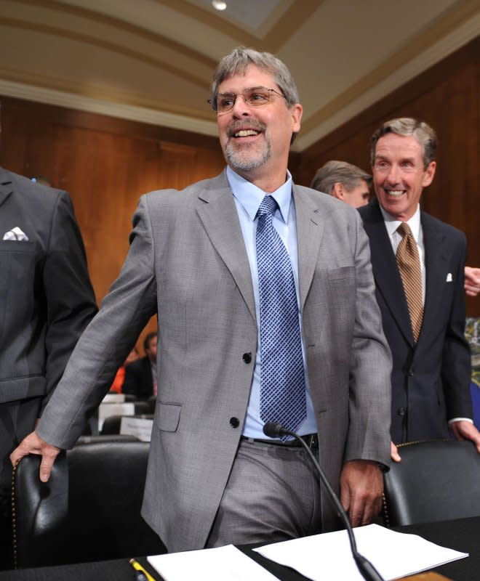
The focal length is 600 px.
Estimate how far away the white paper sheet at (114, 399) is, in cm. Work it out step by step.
Edge pixels: (102, 399), (125, 398)
Physical size ≈ 15.2 cm
Size in the image = √((125 - 102)² + (399 - 398)²) = 23 px
Depth = focal length × physical size / size in the image = 600 × 15.2 / 23 = 396.5 cm
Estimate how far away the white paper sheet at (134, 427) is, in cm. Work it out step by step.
Edge pixels: (120, 426), (152, 430)
Physical size ≈ 12.9 cm
Size in the image = √((152 - 120)² + (430 - 426)²) = 32 px
Depth = focal length × physical size / size in the image = 600 × 12.9 / 32 = 241.9 cm
